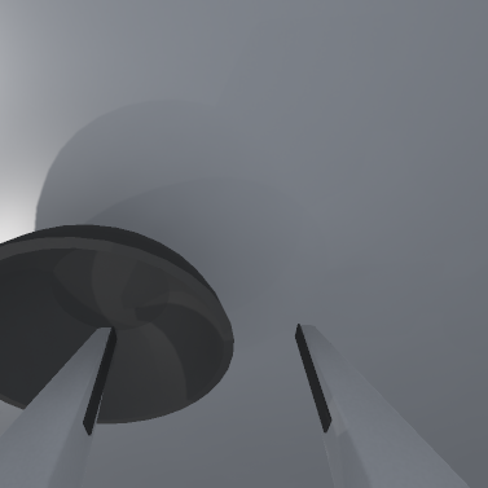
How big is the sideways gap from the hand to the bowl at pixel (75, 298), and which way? Roughly 5 centimetres left.
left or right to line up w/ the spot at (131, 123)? I'd say left.
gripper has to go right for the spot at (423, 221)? Yes.
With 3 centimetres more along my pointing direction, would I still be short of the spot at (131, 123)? No.
